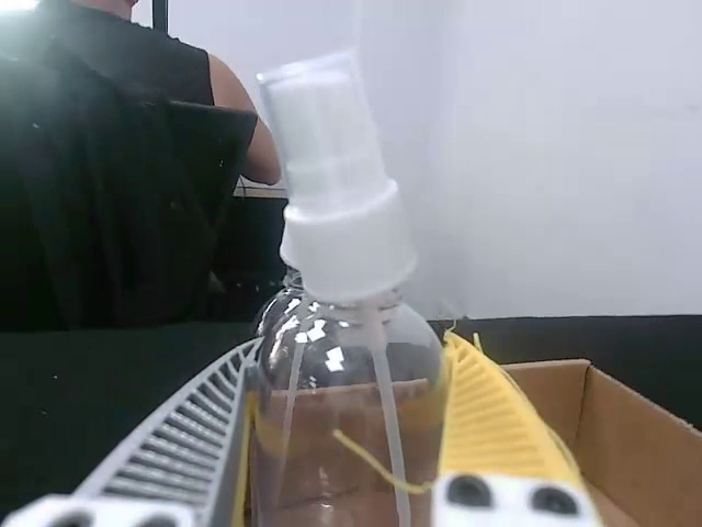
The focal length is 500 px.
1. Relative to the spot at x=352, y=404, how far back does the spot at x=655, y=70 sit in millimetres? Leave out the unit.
687
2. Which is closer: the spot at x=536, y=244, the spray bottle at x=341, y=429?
spray bottle at x=341, y=429
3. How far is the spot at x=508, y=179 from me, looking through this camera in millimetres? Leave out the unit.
1179
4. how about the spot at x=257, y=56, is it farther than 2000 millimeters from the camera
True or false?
False.
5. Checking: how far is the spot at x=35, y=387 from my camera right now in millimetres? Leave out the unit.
286
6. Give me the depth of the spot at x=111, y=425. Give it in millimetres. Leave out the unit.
256
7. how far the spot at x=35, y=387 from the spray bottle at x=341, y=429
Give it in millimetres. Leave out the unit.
255
